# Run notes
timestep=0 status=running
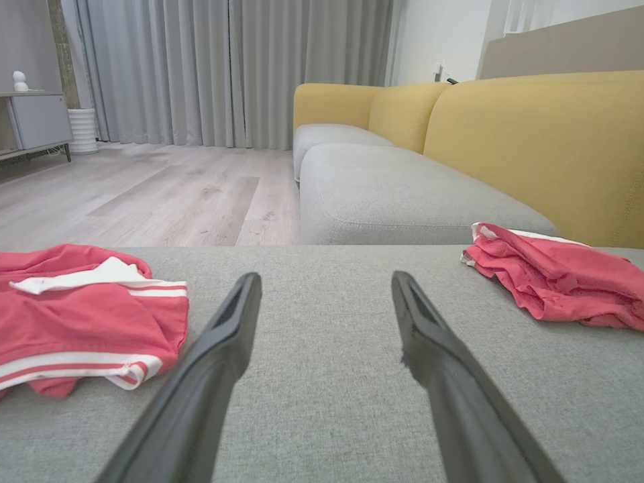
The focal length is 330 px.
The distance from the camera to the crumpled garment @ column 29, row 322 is 0.20 metres.
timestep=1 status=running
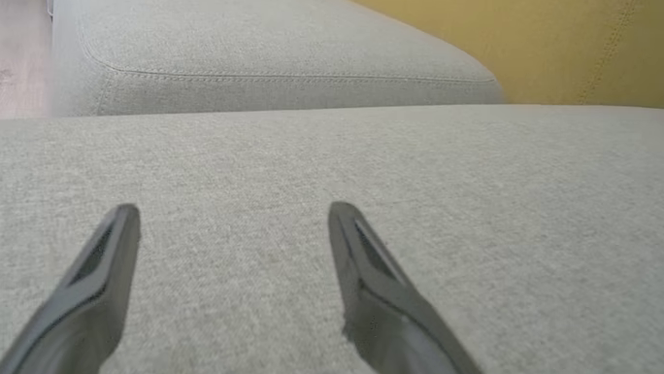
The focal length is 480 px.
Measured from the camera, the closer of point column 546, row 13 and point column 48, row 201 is point column 48, row 201.
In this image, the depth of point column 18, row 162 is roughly 0.16 metres.
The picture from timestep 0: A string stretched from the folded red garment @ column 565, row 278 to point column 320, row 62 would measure 3.57 metres.
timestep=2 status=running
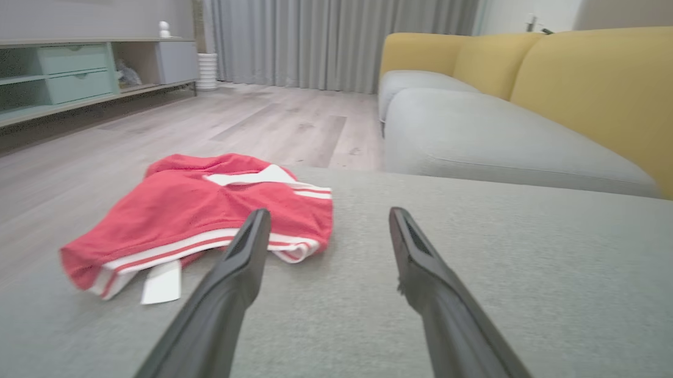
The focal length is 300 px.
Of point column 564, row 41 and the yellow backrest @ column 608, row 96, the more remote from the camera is point column 564, row 41.
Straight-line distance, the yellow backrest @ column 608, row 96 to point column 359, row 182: 0.96 metres.
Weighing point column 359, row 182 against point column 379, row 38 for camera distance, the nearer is point column 359, row 182.
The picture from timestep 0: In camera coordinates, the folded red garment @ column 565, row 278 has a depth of 0.29 metres.
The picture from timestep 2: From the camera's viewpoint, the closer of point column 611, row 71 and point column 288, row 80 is point column 611, row 71.
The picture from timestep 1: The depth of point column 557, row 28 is 0.67 metres.
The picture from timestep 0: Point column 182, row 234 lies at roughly 1.36 metres from the camera.
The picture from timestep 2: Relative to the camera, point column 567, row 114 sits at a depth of 1.06 metres.
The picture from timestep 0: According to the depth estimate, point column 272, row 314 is 0.28 metres from the camera.
